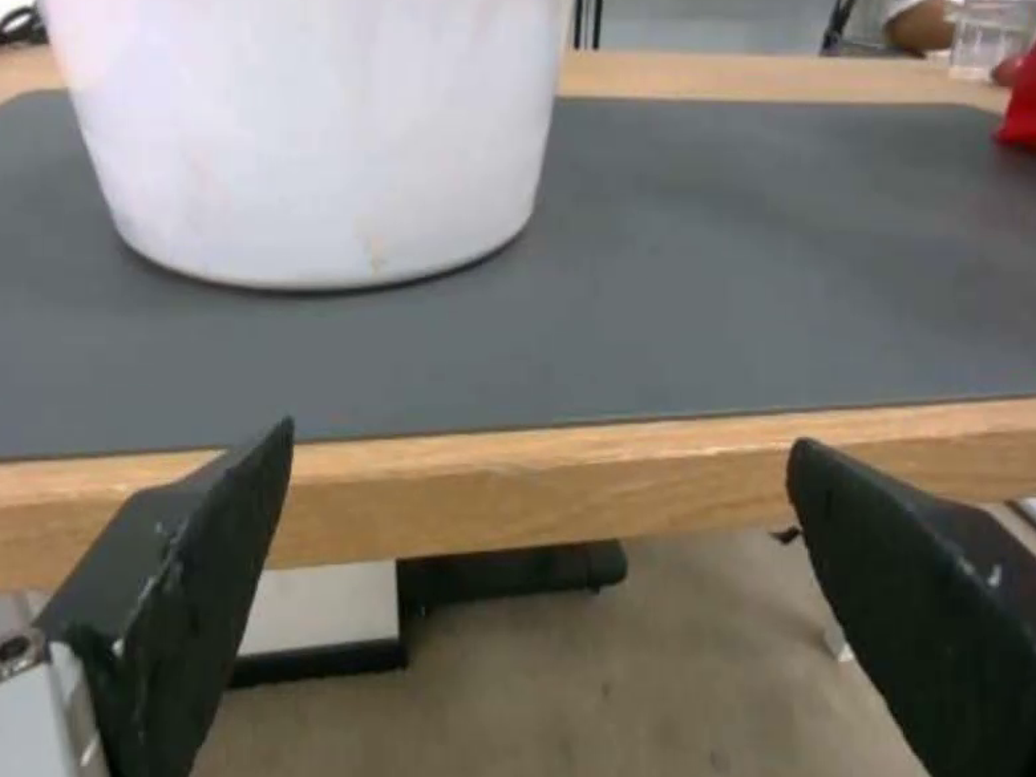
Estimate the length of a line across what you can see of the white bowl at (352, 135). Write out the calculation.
Real size ~ 18.8 cm
Endpoints: (81, 135), (547, 135)
Apparent size = 547 - 81 = 466 px
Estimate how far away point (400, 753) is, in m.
1.036
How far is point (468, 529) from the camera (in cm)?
19.1
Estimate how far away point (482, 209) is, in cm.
26.8
